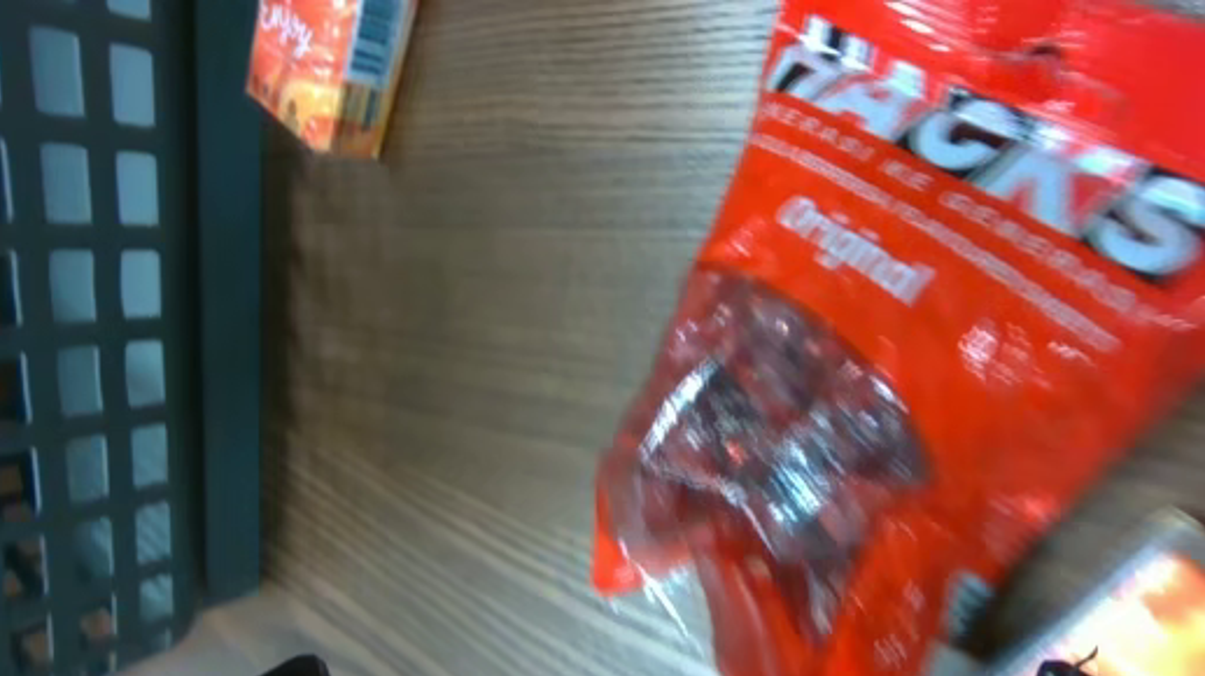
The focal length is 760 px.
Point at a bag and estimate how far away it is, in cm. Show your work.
Position in the image: (921, 399)
Edge pixels: (755, 119), (1119, 450)
Size in pixels = √((1119 - 755)² + (450 - 119)²) = 492 px
Actual size ≈ 9.2 cm
Distance from the camera = focal length × actual size / size in pixels = 760 × 9.2 / 492 = 14.2 cm
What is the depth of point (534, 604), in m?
0.26
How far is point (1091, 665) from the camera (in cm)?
13.0
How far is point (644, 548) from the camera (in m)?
0.17
